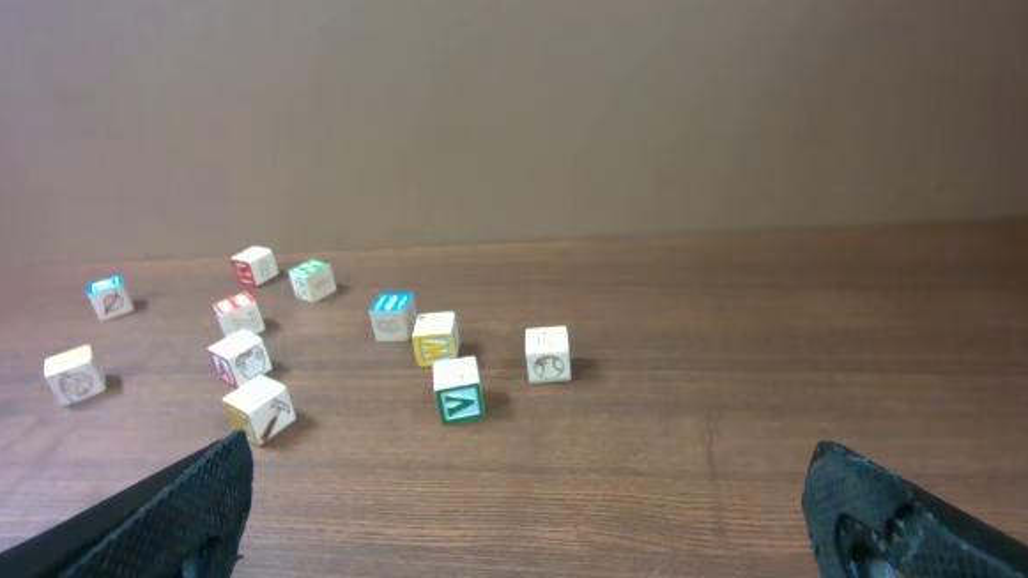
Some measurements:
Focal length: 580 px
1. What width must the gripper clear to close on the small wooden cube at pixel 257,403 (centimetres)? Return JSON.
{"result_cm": 4.1}
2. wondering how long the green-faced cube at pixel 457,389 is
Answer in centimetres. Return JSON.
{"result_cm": 4.0}
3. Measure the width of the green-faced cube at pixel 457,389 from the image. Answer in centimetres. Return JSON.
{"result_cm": 2.8}
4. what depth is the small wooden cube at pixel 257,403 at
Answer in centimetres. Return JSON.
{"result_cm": 36.8}
